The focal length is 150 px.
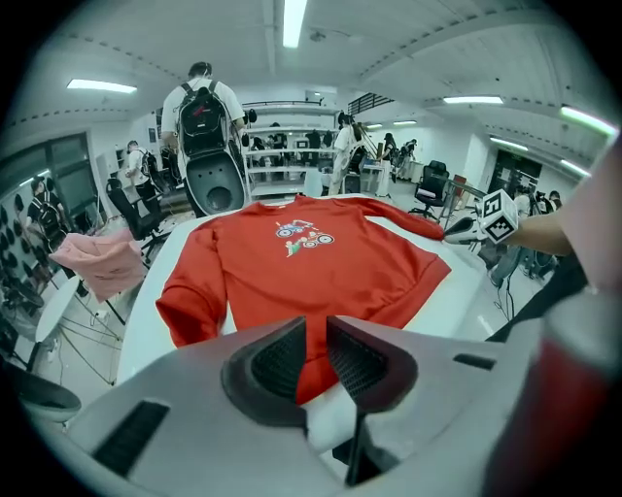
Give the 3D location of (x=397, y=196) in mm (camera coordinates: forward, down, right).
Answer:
(3556, -1325, 2244)

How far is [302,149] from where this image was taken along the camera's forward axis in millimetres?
2619

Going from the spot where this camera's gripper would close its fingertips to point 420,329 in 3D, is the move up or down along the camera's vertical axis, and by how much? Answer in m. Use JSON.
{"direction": "down", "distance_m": 0.068}

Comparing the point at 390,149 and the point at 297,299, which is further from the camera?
the point at 390,149

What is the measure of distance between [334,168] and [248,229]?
1.976m

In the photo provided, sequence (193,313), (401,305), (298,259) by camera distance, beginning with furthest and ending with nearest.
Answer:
(298,259) > (401,305) > (193,313)

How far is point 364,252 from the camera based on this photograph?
0.958 feet

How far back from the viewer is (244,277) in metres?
0.219

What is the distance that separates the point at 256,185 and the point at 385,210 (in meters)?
3.633

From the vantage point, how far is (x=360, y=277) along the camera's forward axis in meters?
0.236

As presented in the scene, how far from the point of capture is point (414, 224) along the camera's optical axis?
0.393 meters

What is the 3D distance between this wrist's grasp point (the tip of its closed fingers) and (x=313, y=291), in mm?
100

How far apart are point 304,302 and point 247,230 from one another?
9.97 inches

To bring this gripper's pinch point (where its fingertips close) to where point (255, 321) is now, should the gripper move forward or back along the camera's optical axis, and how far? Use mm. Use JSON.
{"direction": "forward", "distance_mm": 59}

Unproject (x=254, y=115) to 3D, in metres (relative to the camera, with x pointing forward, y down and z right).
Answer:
(2.006, -2.351, -1.074)

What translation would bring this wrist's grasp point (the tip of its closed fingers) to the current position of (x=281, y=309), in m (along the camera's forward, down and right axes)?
(0.075, 0.032, -0.052)

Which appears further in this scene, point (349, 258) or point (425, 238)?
point (425, 238)

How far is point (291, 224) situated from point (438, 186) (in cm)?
321.8

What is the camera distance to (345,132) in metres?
1.615

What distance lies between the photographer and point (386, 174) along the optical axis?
123.58 inches

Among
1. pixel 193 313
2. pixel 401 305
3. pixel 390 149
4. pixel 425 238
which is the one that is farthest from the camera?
pixel 390 149

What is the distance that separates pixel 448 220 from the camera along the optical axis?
1358 millimetres

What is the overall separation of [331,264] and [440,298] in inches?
8.31

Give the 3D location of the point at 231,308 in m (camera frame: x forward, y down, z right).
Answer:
(0.181, 0.089, -0.115)

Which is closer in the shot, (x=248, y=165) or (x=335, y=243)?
(x=335, y=243)

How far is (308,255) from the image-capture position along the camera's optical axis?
0.284 m

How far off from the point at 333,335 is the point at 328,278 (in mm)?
142
